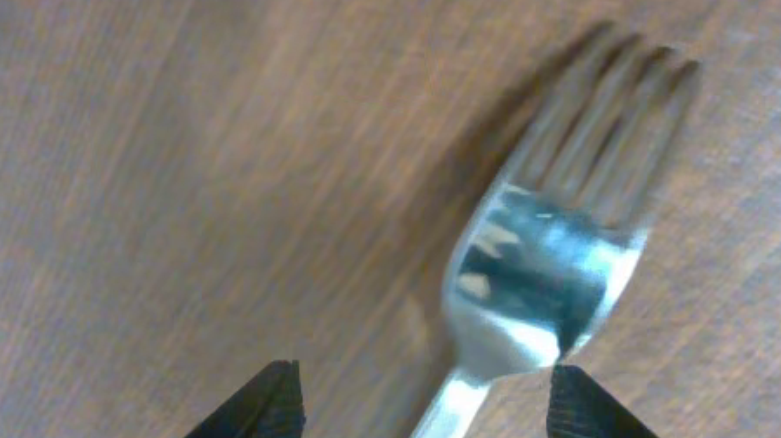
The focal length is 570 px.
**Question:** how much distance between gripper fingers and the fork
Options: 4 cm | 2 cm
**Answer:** 4 cm

